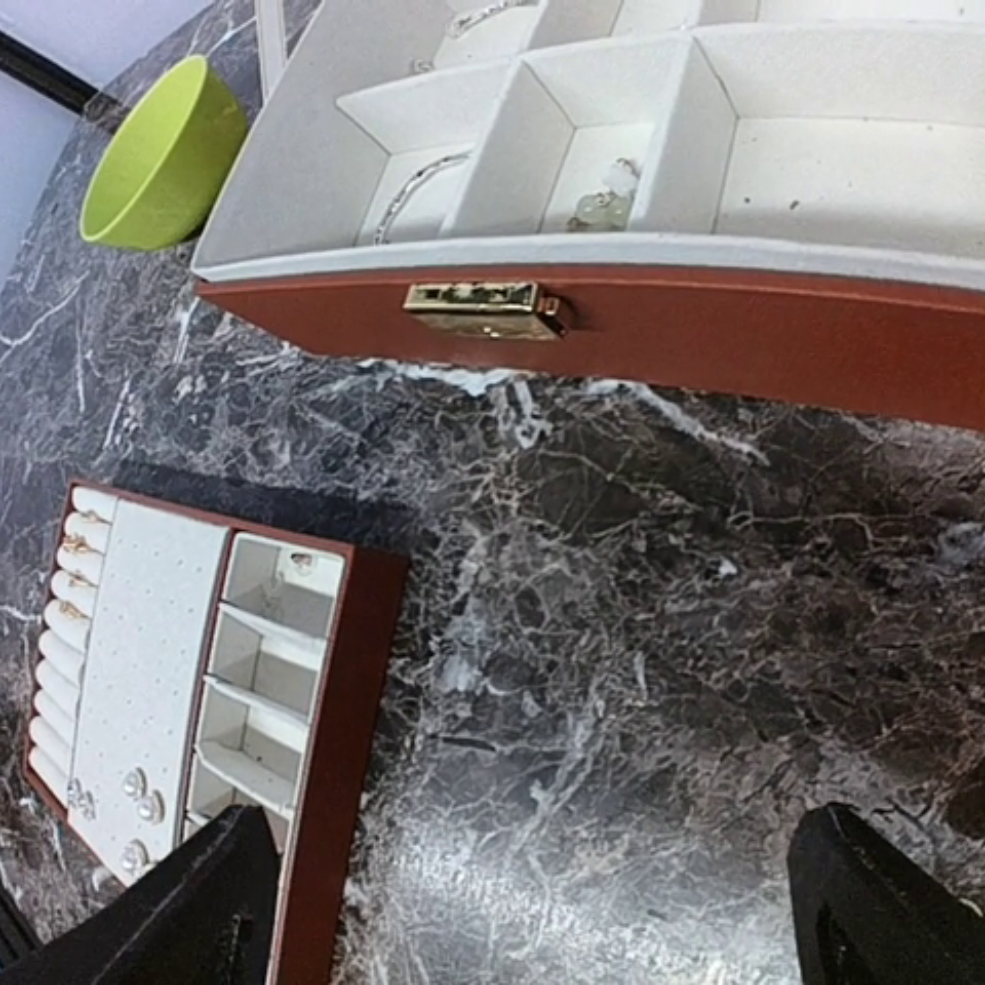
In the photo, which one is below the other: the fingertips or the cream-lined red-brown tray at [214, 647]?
the fingertips
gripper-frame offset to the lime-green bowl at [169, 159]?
6.5 inches to the left, then 4.3 inches up, then 9.6 inches forward
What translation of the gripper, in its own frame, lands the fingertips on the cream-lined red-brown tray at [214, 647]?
4.1 inches to the left, then 1.9 inches down, then 4.1 inches forward
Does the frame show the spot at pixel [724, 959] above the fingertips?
no
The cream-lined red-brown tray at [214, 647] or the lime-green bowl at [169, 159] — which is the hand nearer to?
the cream-lined red-brown tray
